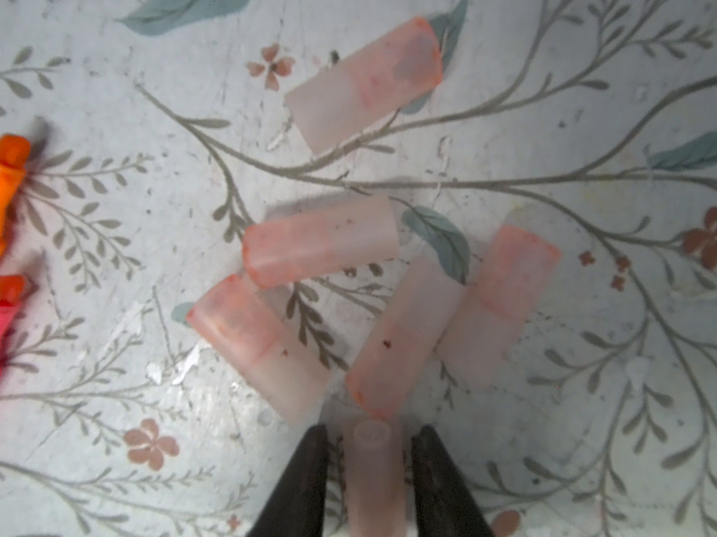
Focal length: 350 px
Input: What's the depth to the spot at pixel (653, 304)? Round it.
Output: 9 centimetres
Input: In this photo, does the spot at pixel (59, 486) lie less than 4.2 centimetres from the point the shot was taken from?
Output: no
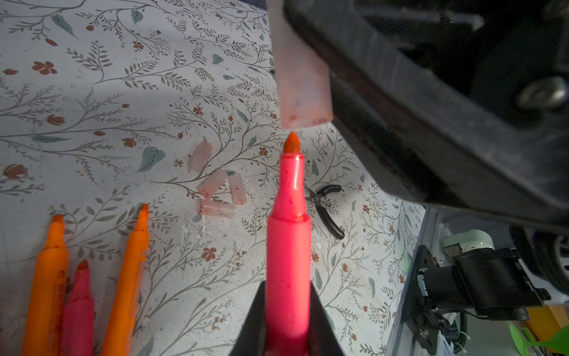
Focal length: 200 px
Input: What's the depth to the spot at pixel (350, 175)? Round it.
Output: 42 centimetres
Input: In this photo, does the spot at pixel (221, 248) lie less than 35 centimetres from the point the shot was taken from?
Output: yes
